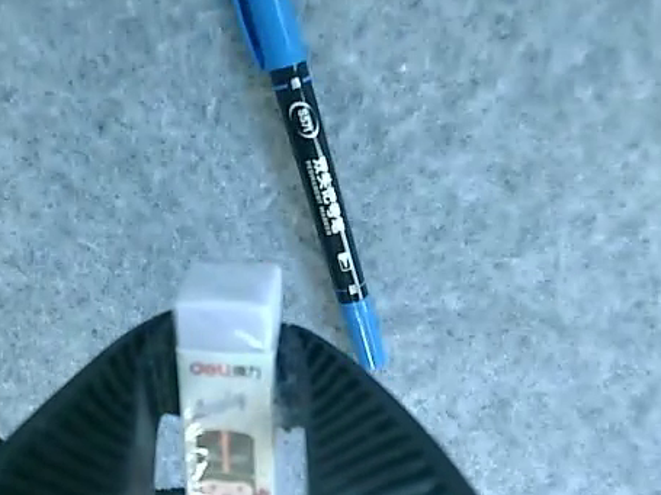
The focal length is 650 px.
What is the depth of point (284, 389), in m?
0.11
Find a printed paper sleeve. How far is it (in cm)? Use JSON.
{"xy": [230, 424], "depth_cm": 11.7}
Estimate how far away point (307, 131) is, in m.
0.19
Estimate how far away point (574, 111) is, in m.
0.20
